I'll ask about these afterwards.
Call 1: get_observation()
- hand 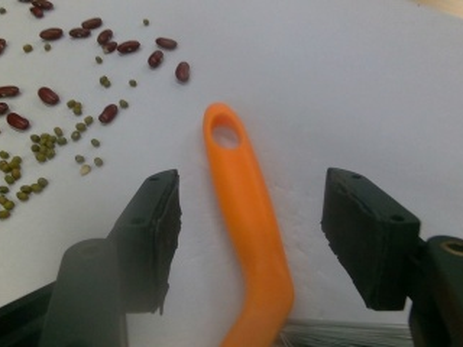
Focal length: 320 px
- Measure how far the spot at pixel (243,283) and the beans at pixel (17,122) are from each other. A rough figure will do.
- Roughly 157 millimeters.
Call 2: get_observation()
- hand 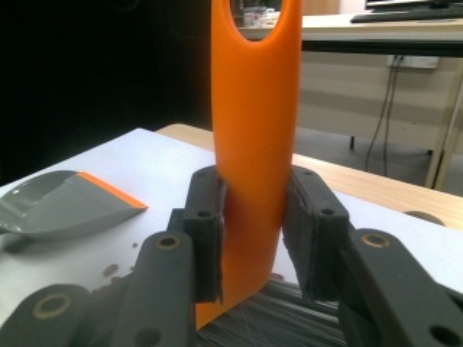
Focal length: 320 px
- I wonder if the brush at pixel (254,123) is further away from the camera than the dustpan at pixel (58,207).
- No.
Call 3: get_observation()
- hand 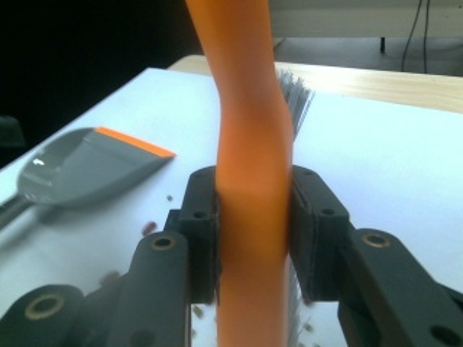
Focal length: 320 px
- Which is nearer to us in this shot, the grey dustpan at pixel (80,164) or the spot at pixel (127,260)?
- The spot at pixel (127,260).
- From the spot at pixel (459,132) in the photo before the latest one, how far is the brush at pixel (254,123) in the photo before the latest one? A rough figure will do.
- Roughly 1463 millimeters.
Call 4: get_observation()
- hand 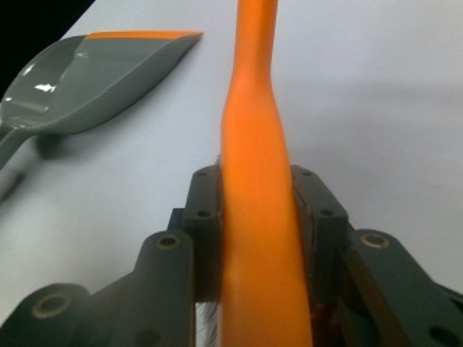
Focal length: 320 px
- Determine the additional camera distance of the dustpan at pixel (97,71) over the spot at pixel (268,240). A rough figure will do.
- Roughly 228 millimeters.
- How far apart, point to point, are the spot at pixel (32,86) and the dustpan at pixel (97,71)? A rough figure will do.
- Roughly 71 millimeters.
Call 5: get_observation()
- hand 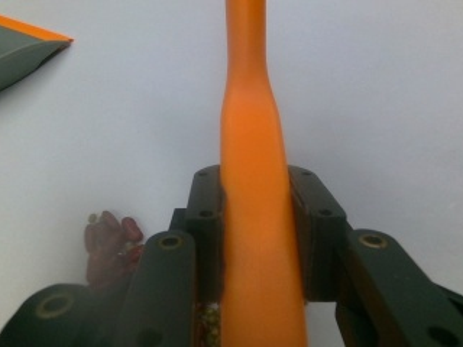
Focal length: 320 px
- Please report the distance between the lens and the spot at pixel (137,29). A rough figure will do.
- Roughly 259 millimeters.
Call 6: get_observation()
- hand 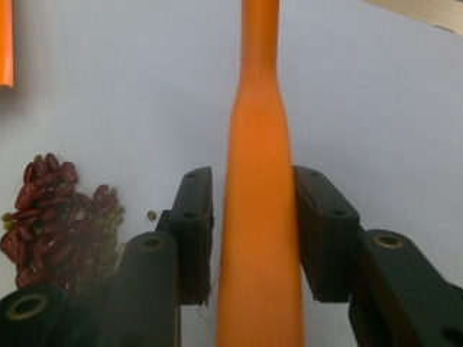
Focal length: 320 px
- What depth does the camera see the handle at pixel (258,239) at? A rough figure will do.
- Roughly 83 millimeters.
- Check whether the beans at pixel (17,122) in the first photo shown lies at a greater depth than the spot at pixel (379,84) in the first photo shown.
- No.
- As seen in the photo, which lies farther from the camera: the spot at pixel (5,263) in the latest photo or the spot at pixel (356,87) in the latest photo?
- The spot at pixel (356,87) in the latest photo.
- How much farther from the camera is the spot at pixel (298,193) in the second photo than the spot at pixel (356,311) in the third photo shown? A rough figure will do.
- 23 millimeters.
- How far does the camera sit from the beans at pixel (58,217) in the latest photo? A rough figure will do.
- Roughly 153 millimeters.
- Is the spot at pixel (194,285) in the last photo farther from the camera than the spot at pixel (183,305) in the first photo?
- No.
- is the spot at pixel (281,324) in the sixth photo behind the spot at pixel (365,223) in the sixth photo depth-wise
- No.
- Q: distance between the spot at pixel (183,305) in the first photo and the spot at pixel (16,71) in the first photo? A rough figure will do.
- Roughly 191 millimeters.
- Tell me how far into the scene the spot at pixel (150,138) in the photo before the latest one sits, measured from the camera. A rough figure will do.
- Roughly 198 millimeters.
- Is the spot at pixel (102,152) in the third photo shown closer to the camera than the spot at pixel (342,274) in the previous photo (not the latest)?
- No.
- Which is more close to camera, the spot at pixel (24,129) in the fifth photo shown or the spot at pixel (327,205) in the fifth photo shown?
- The spot at pixel (327,205) in the fifth photo shown.
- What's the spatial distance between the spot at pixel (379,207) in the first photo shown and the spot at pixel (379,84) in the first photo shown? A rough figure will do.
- Roughly 162 millimeters.
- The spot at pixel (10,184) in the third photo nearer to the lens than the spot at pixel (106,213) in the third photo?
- No.
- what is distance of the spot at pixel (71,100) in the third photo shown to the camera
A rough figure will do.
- Roughly 863 millimeters.
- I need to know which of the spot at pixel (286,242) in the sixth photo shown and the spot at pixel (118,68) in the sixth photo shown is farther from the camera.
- The spot at pixel (118,68) in the sixth photo shown.
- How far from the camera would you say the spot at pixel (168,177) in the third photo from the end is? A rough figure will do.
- Roughly 194 millimeters.
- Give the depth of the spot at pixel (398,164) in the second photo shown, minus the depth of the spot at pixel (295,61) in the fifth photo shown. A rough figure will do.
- 1416 millimeters.
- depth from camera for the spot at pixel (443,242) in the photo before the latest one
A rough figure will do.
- Roughly 155 millimeters.
